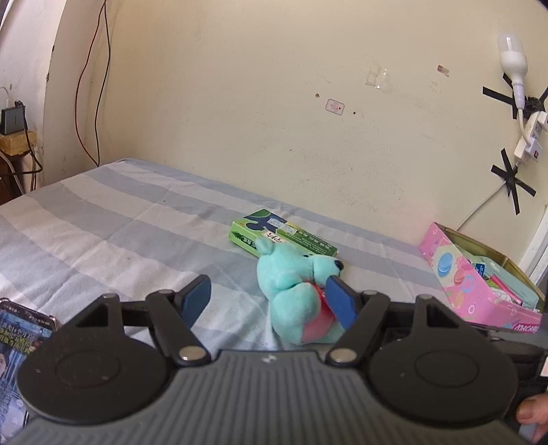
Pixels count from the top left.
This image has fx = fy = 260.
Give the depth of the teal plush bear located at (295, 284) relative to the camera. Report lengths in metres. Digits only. 0.198
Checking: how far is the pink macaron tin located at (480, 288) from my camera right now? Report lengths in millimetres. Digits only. 265
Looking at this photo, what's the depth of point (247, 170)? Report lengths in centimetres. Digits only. 51.9
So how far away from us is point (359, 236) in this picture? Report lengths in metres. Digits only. 0.475
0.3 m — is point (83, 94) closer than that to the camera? No.
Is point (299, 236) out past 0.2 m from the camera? Yes.
